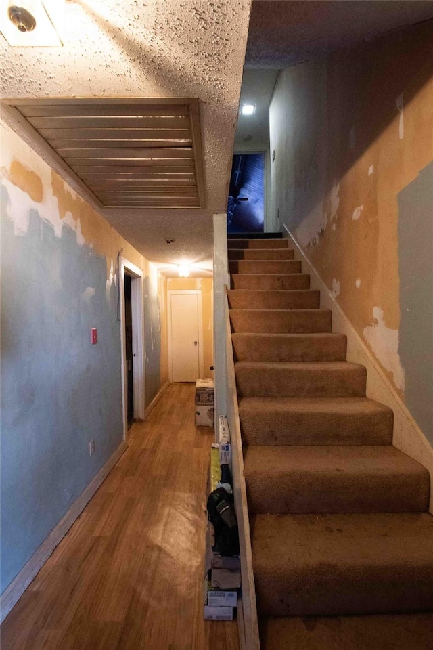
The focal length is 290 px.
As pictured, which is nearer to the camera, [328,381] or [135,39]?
[135,39]

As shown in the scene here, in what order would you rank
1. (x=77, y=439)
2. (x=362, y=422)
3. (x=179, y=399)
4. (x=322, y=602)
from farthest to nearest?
(x=179, y=399) → (x=77, y=439) → (x=362, y=422) → (x=322, y=602)

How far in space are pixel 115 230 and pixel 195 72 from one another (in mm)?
2023

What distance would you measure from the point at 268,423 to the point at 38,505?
1.32m

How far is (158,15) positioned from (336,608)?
2121 mm

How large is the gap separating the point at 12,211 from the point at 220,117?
1.08 m

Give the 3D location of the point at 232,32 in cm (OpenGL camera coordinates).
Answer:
(5, 93, -92)

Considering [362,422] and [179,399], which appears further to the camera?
[179,399]

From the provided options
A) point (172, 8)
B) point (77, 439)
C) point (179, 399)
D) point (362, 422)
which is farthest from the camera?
point (179, 399)

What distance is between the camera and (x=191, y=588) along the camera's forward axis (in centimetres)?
147

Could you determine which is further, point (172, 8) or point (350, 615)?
point (350, 615)

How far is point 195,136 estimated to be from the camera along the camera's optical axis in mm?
1431

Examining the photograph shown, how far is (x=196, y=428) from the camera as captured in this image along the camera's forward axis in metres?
3.66

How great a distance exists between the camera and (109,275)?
8.93ft

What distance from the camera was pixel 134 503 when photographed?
7.05 ft

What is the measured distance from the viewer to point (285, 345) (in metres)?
2.11

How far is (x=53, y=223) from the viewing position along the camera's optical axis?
1.74 meters

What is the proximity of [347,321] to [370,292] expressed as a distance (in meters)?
0.36

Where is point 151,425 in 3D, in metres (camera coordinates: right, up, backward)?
(-0.85, -1.32, -3.79)

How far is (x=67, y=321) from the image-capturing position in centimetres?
189

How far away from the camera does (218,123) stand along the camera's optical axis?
1.35 meters

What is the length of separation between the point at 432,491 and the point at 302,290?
1.81 metres

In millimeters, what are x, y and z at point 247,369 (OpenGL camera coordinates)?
(201, -282, -1843)
